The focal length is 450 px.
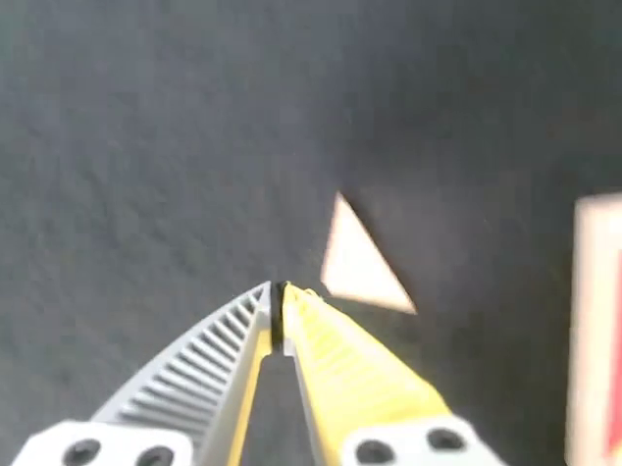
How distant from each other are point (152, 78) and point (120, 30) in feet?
0.059

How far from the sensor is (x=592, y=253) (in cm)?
16.7

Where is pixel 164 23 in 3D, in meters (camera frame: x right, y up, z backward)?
(-0.049, 0.070, -0.148)

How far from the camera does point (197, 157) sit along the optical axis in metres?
0.160

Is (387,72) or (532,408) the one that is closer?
(387,72)

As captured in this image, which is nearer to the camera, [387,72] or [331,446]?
[331,446]

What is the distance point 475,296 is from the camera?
0.173 meters

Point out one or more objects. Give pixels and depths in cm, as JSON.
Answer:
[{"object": "loose tan triangle", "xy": [362, 266], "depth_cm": 17.1}]

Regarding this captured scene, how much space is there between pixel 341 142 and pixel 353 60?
2.7 centimetres

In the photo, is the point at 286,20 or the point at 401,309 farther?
the point at 401,309

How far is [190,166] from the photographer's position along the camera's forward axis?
161 mm

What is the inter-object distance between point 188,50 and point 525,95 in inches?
4.51

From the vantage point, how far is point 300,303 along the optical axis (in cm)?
11.9

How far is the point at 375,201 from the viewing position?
0.163m

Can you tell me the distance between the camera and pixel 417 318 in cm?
17.6

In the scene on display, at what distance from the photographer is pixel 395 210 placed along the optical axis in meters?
0.164

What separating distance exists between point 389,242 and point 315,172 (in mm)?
39

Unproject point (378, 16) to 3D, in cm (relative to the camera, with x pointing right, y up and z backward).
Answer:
(2.2, 7.1, -14.6)
